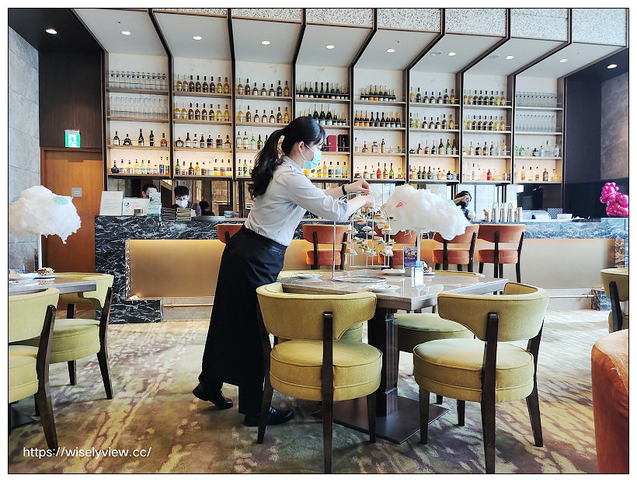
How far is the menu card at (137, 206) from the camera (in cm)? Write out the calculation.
Edges: (122, 204), (148, 204)
Real span ~ 28.9 cm
Span in the image = 148 - 122 = 26 px
Focal length ~ 460 px
Distance = focal length * real span / span in the image = 460 * 28.9 / 26 = 511.3 cm
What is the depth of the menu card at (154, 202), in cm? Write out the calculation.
Edges: (155, 192), (154, 215)
Real span ~ 25.7 cm
Span in the image = sqrt((155 - 154)**2 + (215 - 192)**2) = 23 px
Distance = focal length * real span / span in the image = 460 * 25.7 / 23 = 514.0 cm
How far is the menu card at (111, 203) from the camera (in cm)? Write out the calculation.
Edges: (111, 191), (111, 216)
Real span ~ 27.0 cm
Span in the image = 216 - 191 = 25 px
Distance = focal length * real span / span in the image = 460 * 27.0 / 25 = 496.8 cm
